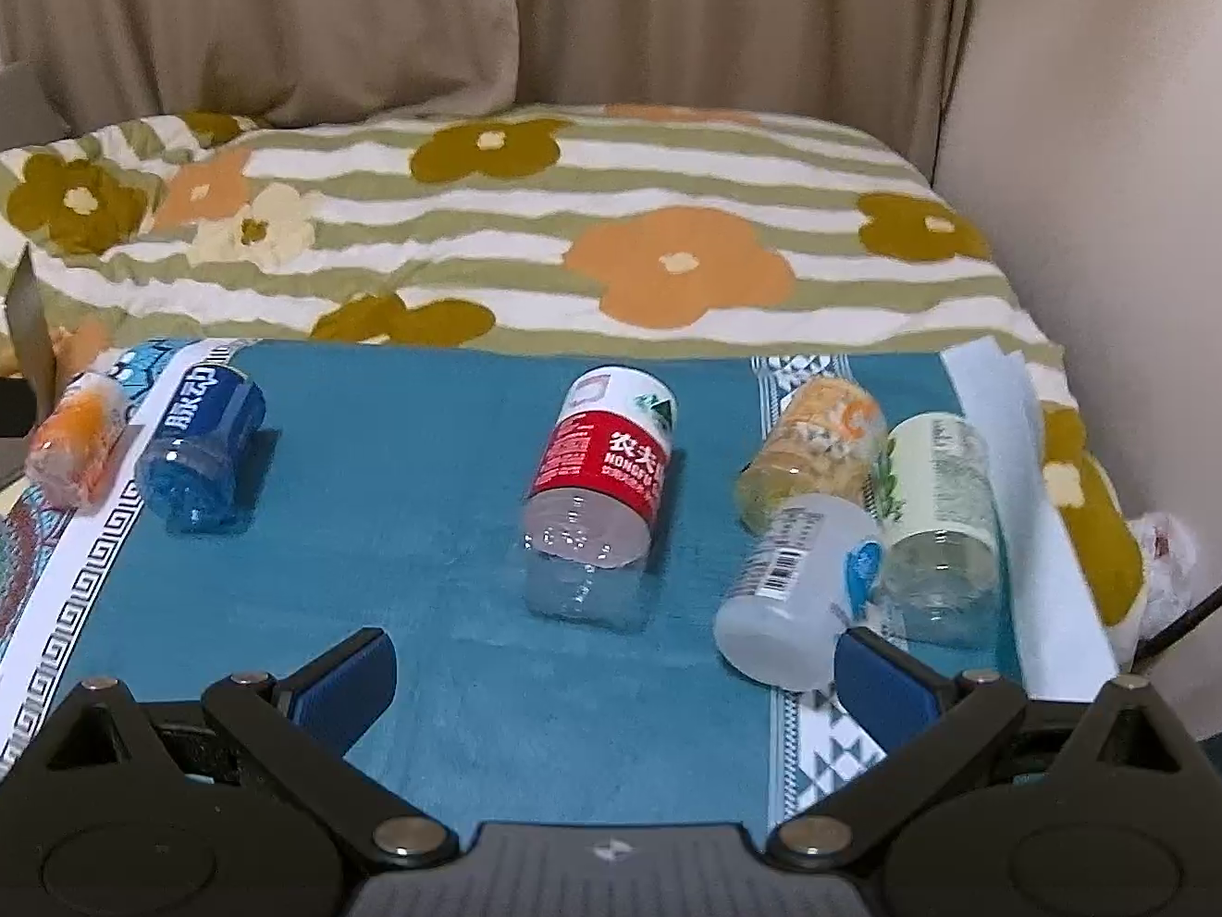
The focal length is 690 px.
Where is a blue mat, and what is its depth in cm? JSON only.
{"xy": [414, 504], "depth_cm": 37.8}
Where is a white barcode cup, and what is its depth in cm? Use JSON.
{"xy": [794, 592], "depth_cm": 27.0}
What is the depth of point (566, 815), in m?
0.266
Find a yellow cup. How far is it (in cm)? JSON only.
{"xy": [812, 449], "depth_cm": 32.5}
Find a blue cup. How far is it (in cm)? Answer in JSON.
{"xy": [203, 451], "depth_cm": 33.5}
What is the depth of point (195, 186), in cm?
107.7
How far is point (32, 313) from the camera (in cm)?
68.2
